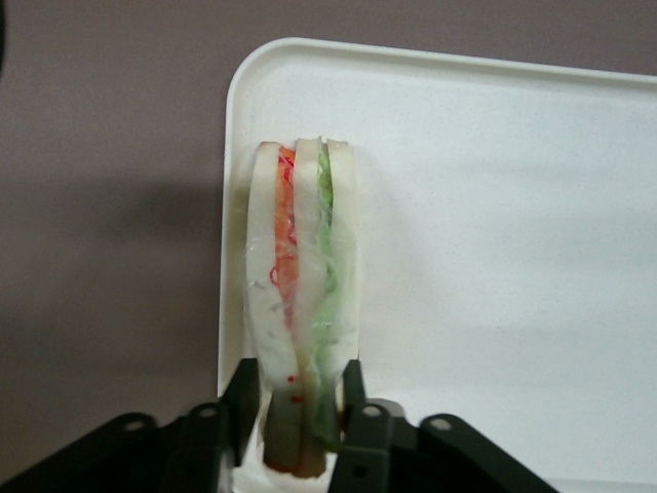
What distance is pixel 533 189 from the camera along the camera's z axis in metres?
0.226

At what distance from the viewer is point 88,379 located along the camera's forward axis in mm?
236

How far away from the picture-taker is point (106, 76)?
0.205m

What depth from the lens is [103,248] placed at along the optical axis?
22.2 centimetres

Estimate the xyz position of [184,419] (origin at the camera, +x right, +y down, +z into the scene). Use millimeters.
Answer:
(-43, 49, 115)

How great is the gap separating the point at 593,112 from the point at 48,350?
0.339 metres

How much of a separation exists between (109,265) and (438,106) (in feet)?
0.667

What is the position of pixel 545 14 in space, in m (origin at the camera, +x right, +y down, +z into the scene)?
(0.113, -0.125, 0.209)

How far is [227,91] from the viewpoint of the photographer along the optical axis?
0.210 m

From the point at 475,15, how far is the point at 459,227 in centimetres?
11.2

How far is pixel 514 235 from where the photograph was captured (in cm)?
23.0

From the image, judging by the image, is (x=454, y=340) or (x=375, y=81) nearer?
(x=375, y=81)

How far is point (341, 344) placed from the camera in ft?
0.464

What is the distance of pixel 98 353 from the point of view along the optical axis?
23.3cm

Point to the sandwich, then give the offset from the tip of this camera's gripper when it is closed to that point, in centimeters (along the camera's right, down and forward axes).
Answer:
(300, 298), offset (0.1, -3.6, -2.1)

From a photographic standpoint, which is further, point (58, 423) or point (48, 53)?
point (58, 423)

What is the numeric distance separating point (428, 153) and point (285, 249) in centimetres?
11.4

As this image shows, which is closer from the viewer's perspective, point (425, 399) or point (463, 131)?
point (463, 131)
